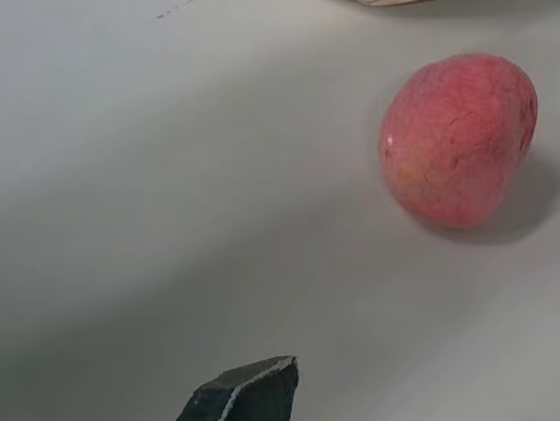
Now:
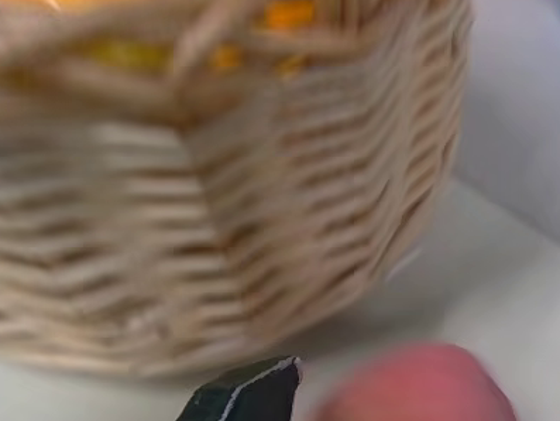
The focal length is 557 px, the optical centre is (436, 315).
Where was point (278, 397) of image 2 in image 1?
on the gripper
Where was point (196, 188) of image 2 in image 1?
out of view
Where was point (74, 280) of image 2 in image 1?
out of view
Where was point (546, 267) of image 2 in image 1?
out of view
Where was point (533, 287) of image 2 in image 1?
out of view
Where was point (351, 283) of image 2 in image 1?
out of view
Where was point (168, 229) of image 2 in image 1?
out of view
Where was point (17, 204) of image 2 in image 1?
out of view
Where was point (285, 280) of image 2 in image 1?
out of view
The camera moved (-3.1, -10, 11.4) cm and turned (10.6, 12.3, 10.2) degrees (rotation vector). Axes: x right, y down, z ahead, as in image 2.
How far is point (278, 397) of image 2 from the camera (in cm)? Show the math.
Match in image 1: it moves with the camera, so can't triangulate
Depth ≈ 8.9 cm
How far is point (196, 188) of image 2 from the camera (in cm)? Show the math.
Match in image 1: out of view, so can't triangulate
Depth ≈ 10.2 cm
